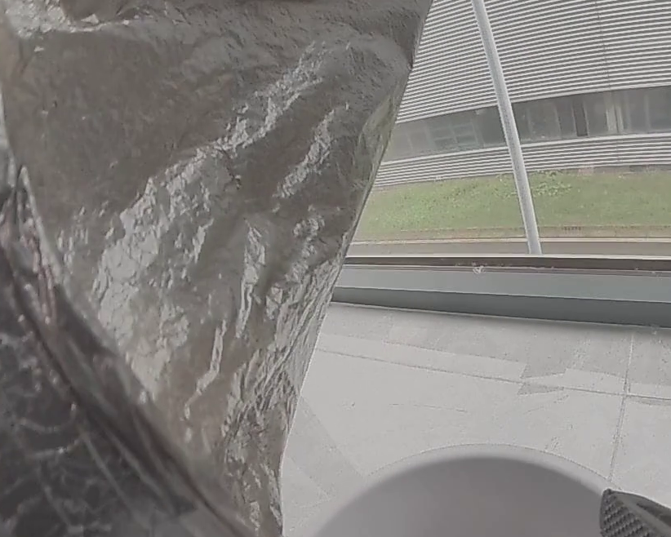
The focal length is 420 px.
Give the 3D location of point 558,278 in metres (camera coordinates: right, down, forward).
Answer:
(0.339, 0.014, 0.588)

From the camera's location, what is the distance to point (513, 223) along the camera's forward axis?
2.171 ft

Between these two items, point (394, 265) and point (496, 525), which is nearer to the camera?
point (496, 525)

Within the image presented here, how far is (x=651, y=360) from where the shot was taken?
0.447 m

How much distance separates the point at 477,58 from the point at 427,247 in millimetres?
350

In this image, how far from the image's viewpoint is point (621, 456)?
0.375 m

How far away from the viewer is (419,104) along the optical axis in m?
0.629

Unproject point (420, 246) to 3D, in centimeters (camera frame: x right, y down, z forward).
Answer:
(16.0, -4.3, 78.4)

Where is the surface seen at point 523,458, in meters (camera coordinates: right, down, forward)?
(0.105, 0.108, 0.211)

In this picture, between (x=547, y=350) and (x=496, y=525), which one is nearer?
(x=496, y=525)

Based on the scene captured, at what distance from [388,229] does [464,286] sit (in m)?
0.208

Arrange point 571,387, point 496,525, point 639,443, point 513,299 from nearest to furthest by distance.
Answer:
point 496,525 → point 639,443 → point 571,387 → point 513,299

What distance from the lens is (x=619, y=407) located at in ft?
1.387

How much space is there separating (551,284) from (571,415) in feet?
0.702

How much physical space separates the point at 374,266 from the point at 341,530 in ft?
2.117

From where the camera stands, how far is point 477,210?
2.285ft

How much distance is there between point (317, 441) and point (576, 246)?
0.498m

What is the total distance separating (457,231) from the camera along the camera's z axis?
0.725m

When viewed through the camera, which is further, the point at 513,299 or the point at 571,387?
the point at 513,299

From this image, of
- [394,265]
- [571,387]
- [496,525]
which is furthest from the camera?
[394,265]

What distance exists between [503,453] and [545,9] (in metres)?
0.530

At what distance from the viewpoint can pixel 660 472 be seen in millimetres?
338

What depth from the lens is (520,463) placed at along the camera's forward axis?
0.697 feet
